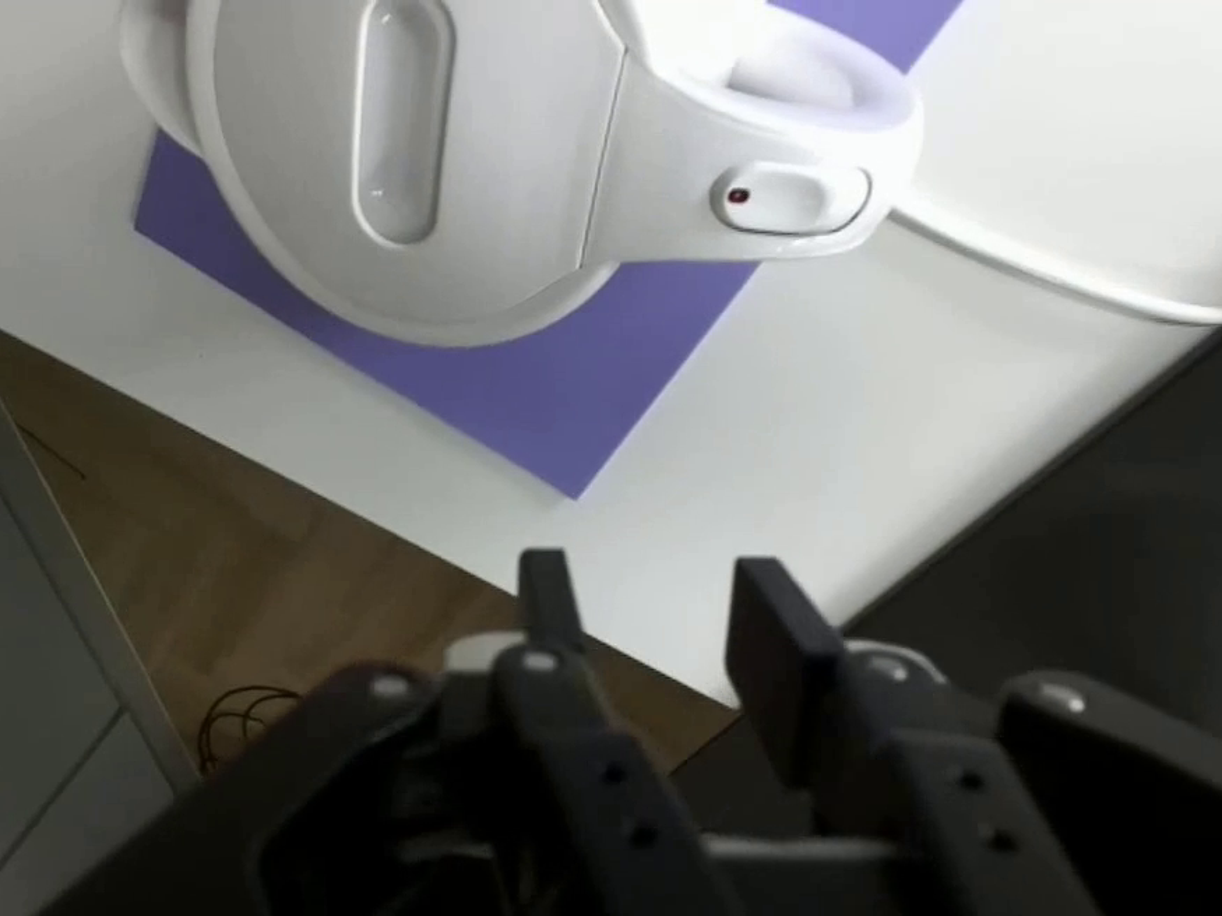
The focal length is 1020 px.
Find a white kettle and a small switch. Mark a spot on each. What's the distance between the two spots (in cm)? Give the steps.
White kettle: at (460, 148), depth ≈ 24.2 cm
Small switch: at (771, 197), depth ≈ 23.7 cm
Gap in the image plane ≈ 7.3 cm
Depth gap = 24.2 − 23.7 = 0.5 cm
Total distance = √(gap in the image plane² + depth gap²) = √(7.3² + 0.5²) = 7.3 cm
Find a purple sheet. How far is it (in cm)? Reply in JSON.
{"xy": [548, 395], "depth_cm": 49.1}
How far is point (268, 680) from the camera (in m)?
1.997
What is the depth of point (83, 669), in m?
1.930
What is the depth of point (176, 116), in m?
0.267
